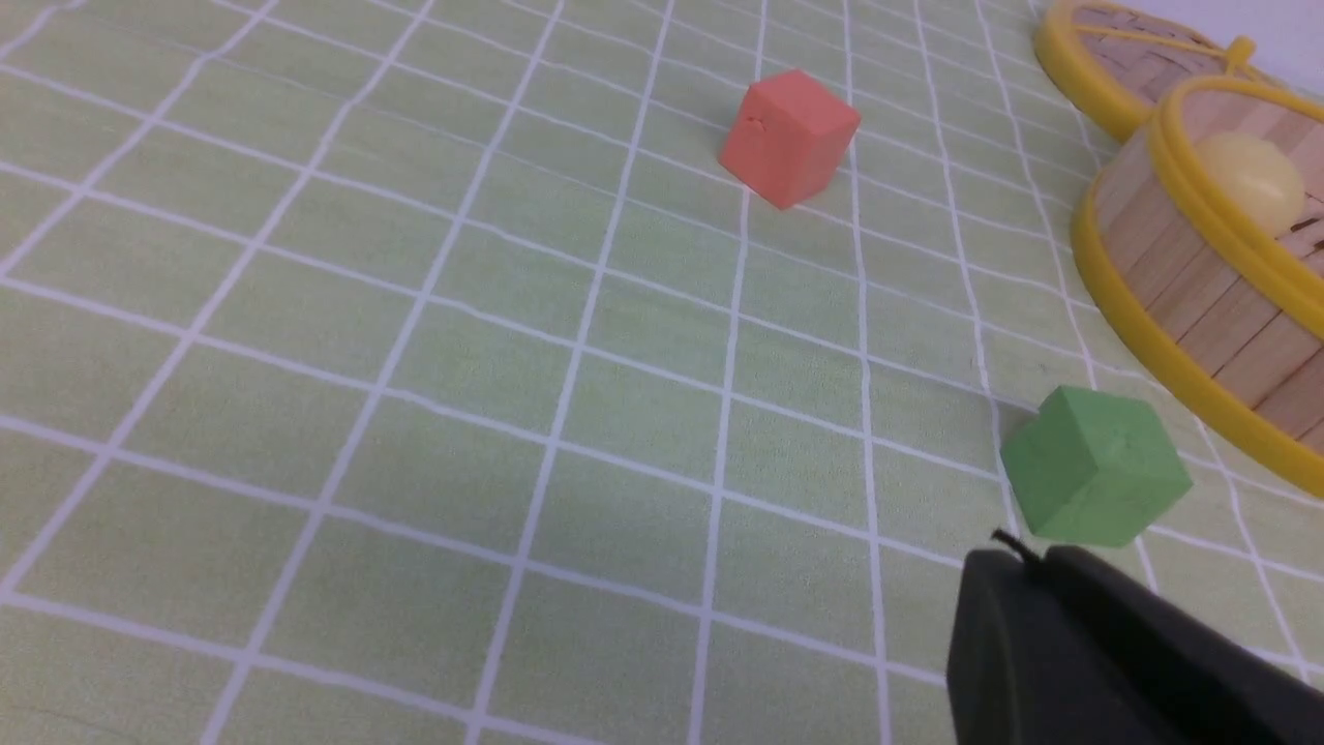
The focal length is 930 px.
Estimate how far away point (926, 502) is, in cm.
28.5
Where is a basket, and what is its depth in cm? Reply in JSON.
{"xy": [1206, 286], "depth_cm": 35.5}
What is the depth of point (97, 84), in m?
0.290
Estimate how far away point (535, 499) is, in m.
0.240
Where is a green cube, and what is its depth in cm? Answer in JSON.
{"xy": [1096, 472], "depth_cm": 27.1}
